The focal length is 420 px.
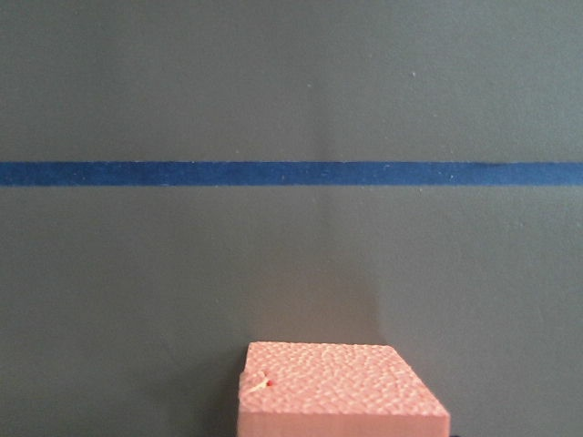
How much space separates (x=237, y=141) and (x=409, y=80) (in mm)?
75

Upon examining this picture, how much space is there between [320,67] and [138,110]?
75mm

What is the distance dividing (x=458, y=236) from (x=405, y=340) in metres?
0.05

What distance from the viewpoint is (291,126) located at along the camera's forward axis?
0.565 ft

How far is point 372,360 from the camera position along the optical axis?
15.8 cm

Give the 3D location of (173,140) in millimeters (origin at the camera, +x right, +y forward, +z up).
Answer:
(-48, 171, 32)

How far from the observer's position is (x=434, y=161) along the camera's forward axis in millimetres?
175

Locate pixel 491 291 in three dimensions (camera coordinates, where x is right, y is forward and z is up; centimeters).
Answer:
(8.4, 17.7, -3.0)

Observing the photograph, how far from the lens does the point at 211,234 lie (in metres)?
0.17

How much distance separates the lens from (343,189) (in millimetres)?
174

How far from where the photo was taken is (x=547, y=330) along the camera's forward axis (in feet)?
0.59

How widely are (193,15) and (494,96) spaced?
12.7 cm

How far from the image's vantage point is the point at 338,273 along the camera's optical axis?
0.17 meters

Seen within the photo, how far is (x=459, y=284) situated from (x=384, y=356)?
0.147 ft

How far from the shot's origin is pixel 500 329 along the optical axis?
0.18 meters

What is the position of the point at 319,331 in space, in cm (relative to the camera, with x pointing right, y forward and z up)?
(1.1, 17.5, -4.6)

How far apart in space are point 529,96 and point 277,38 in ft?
0.35

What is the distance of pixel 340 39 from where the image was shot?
0.17m
